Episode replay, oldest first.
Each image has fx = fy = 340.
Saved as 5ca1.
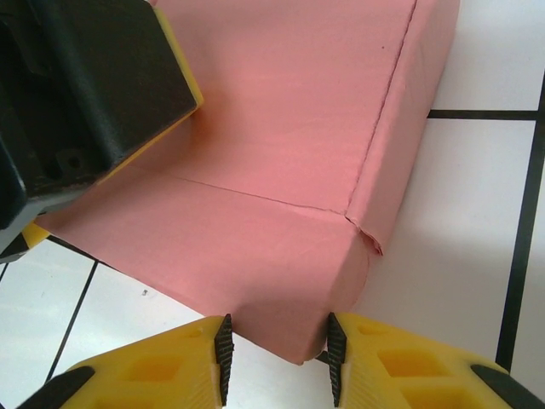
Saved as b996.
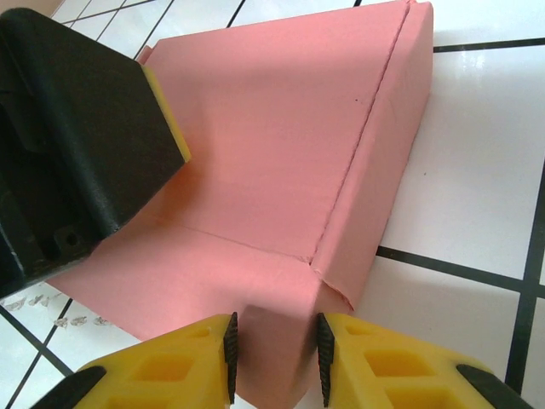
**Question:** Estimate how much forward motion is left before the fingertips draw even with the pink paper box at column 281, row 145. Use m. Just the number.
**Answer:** 0.043

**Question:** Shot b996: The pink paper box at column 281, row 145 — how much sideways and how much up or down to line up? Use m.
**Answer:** 0.001 to the right and 0.041 up

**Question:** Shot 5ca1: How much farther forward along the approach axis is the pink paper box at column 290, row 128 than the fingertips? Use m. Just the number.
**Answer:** 0.043

